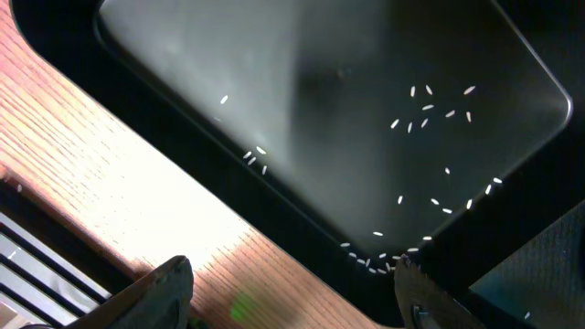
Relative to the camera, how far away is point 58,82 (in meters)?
0.180

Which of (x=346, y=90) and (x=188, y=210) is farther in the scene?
(x=188, y=210)

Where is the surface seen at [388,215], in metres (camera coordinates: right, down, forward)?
(0.065, 0.034, 0.206)

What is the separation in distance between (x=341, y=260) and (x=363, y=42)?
0.143m

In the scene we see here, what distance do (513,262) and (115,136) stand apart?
0.293 metres

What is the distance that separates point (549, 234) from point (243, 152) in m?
0.223

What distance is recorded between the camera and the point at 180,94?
0.625 ft

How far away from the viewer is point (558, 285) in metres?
0.222

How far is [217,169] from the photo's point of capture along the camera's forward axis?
18.4 centimetres

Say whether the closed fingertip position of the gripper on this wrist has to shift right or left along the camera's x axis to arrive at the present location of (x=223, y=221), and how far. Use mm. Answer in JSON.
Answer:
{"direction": "left", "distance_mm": 50}

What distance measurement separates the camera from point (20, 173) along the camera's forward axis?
0.197 metres

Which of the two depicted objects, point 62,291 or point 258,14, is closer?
point 258,14

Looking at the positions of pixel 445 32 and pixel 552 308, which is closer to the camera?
pixel 445 32

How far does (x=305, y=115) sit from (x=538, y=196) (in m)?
0.146

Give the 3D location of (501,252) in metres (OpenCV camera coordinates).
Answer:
(0.118, 0.050, 0.168)

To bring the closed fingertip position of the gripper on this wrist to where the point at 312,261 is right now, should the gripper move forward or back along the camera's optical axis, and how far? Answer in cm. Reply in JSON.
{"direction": "forward", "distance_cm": 9.3}

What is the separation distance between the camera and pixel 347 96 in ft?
0.604

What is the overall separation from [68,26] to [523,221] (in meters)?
0.282

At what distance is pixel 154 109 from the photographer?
179mm

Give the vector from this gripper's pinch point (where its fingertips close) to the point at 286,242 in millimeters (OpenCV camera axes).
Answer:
(-5, 14, 88)

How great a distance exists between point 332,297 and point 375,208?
79 millimetres

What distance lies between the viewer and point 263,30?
0.177 metres

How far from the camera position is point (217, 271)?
22.1 centimetres

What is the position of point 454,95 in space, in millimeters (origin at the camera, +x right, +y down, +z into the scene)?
(98, -44, 183)

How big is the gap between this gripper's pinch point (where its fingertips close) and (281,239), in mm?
88
